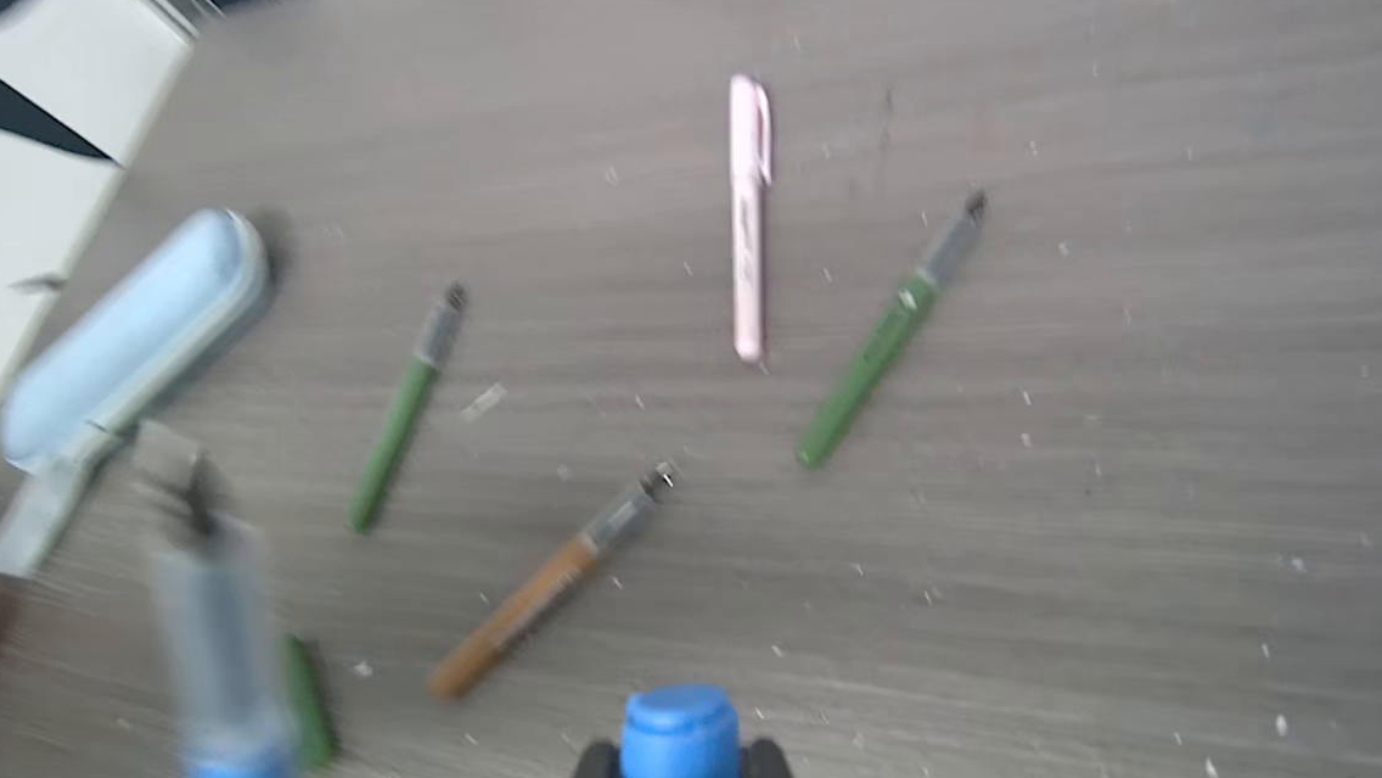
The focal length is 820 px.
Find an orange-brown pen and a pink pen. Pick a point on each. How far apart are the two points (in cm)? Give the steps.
Orange-brown pen: pixel (623, 516), depth ≈ 32.6 cm
Pink pen: pixel (752, 111), depth ≈ 39.0 cm
Gap in the image plane ≈ 17.5 cm
Depth gap = 39.0 − 32.6 = 6.4 cm
Straight-line distance = √(gap in the image plane² + depth gap²) = √(17.5² + 6.4²) = 18.6 cm
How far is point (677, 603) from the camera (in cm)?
30.4
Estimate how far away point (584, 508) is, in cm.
34.0
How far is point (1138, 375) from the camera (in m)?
0.274
